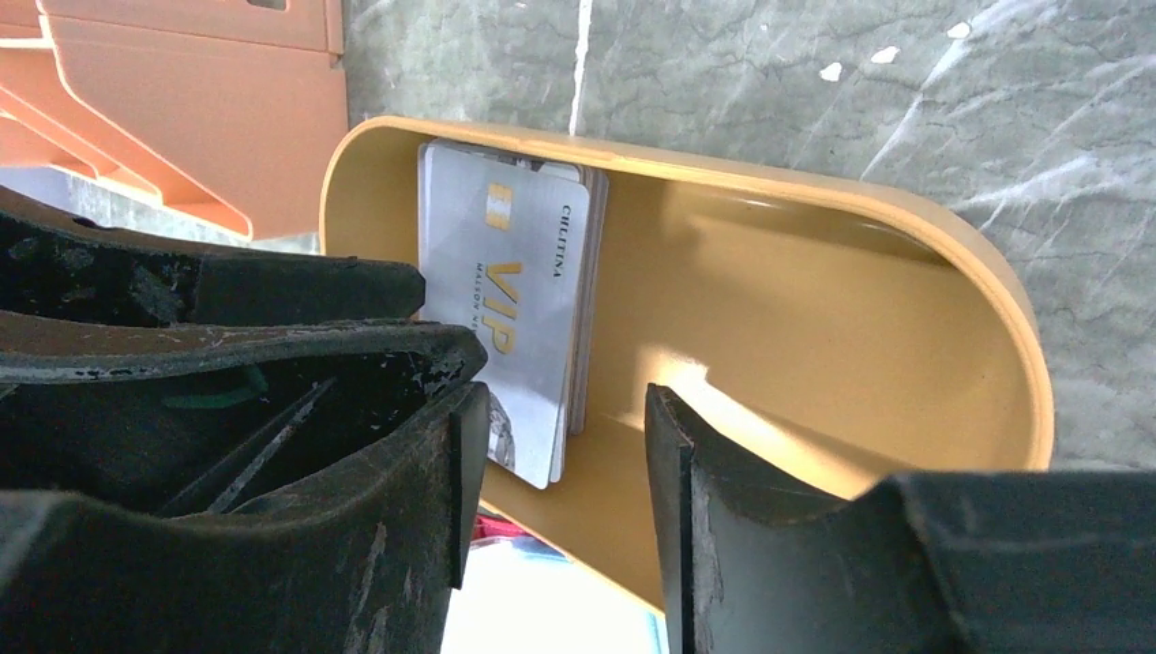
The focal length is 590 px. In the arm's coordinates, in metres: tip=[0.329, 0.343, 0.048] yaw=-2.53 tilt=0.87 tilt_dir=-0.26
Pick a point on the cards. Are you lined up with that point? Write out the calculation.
Cards: pixel (505, 314)
Where the gripper would land, going straight down: (636, 365)
Offset right in the picture ~ -0.023 m
Offset up in the picture ~ 0.017 m
Picture right, in the arm's axes = (cos(yaw), sin(yaw)) = (cos(-2.53), sin(-2.53)) = (-0.819, -0.574)
Picture up, in the arm's axes = (-sin(yaw), cos(yaw)) = (0.574, -0.819)
Move = offset right * picture right + offset up * picture up = -0.023 * (-0.819, -0.574) + 0.017 * (0.574, -0.819) = (0.029, -0.001) m
Target = tip + move = (0.329, 0.343) + (0.029, -0.001) = (0.358, 0.342) m
Distance to move = sqrt(0.029**2 + (-0.001)**2) = 0.029 m
Lined up (within 0.02 m)? 0.029 >= 0.02, so no
